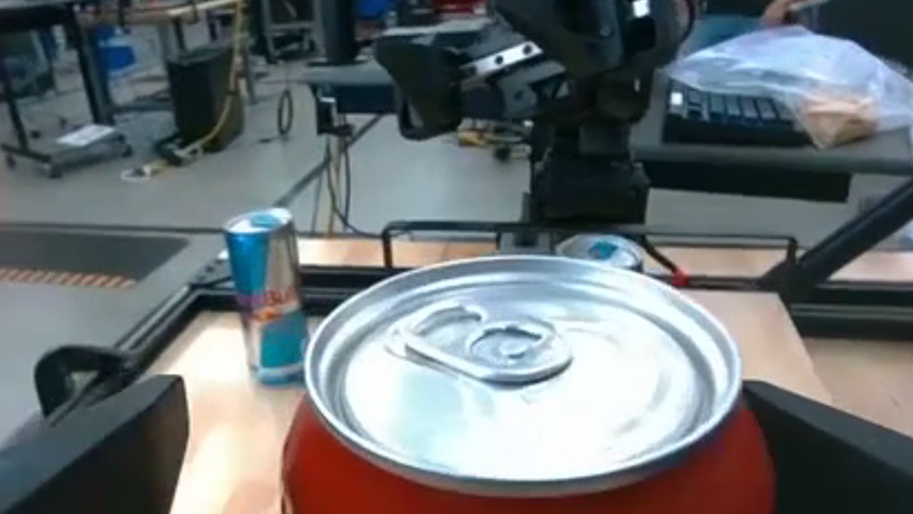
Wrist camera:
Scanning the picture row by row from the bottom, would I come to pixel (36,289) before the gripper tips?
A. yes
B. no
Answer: B
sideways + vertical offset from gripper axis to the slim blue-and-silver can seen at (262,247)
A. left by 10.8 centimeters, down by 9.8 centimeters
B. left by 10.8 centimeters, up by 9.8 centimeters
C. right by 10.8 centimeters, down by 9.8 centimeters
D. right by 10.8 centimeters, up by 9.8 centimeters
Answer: A
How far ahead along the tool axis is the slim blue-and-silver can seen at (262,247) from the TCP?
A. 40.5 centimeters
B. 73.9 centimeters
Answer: A
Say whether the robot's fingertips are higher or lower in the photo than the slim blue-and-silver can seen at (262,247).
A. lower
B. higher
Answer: A
